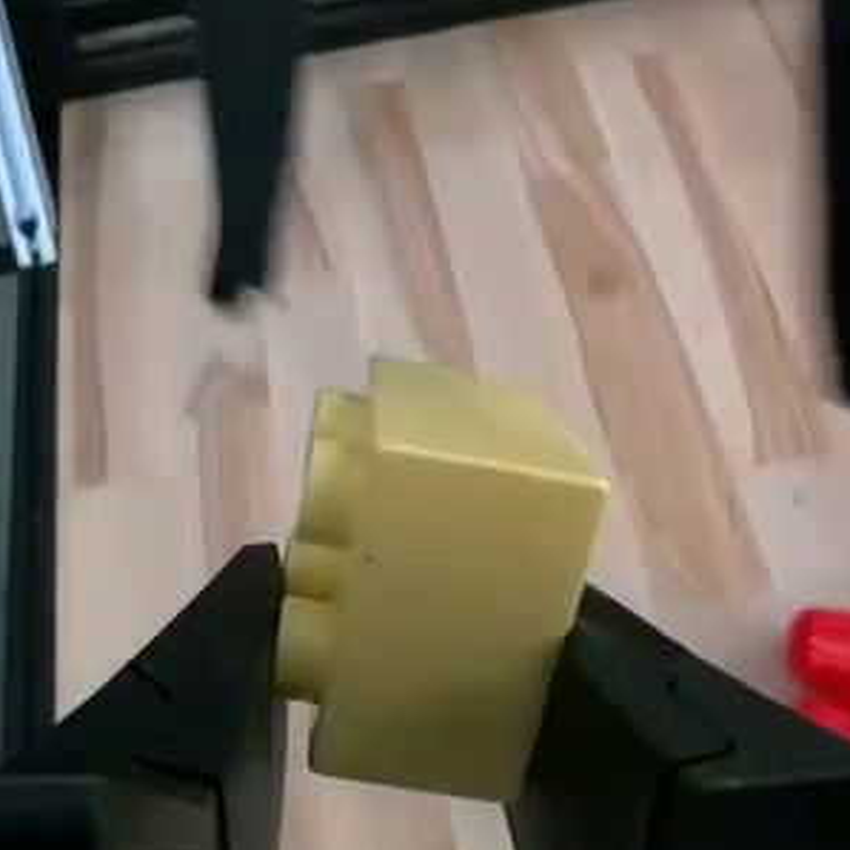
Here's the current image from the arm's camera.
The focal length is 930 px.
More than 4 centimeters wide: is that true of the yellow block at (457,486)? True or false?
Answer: False.
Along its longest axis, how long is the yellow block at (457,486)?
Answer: 4.3 centimeters.
